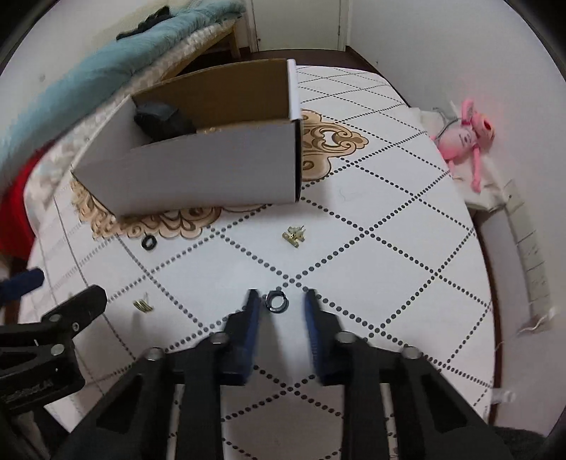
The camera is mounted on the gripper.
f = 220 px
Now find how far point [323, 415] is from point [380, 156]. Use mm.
around 213 mm
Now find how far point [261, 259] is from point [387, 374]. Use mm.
around 103 mm
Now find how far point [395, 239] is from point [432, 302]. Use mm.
around 54 mm
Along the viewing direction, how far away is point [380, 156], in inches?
around 7.1 in
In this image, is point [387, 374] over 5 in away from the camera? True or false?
false
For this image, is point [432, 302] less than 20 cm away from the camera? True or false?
true
